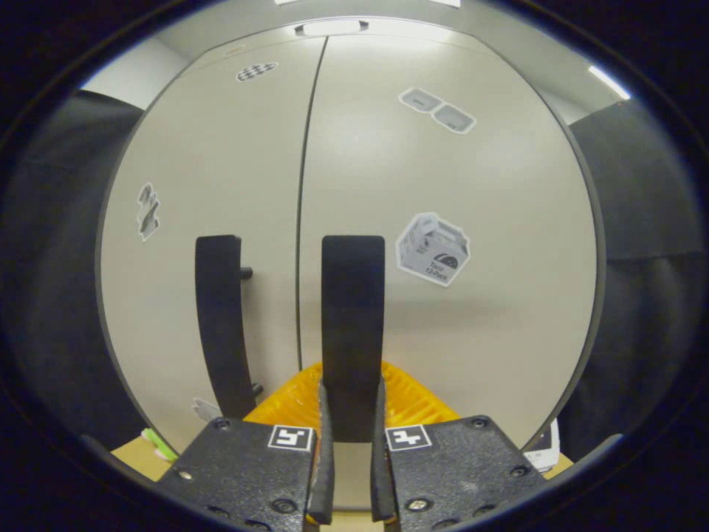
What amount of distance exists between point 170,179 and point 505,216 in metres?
0.25

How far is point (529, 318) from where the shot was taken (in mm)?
125

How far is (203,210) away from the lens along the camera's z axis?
13.4cm

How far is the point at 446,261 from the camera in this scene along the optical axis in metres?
0.13

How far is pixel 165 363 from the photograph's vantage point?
139mm

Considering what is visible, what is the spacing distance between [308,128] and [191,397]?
26.0 centimetres

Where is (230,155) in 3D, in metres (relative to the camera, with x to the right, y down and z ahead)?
(-0.087, -0.089, 0.134)

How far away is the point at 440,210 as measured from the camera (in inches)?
5.05

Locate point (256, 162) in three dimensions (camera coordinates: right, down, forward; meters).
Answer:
(-0.064, -0.078, 0.133)

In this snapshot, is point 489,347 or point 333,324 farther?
point 489,347

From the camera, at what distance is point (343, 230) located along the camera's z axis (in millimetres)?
131

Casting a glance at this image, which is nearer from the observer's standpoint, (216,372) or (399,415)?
(399,415)

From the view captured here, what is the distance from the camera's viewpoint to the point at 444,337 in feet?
0.42

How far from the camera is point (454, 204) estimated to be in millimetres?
128

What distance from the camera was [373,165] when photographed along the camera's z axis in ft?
0.43

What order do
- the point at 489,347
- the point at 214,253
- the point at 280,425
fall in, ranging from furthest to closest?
the point at 489,347 > the point at 214,253 > the point at 280,425

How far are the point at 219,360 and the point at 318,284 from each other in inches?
2.93

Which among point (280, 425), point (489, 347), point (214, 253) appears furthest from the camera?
point (489, 347)

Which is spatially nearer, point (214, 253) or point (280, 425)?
point (280, 425)

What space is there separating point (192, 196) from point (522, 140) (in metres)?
0.25

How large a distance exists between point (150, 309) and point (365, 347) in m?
0.18

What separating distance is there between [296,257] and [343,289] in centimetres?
4.5

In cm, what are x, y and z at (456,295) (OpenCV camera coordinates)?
(5.9, 1.9, 12.8)
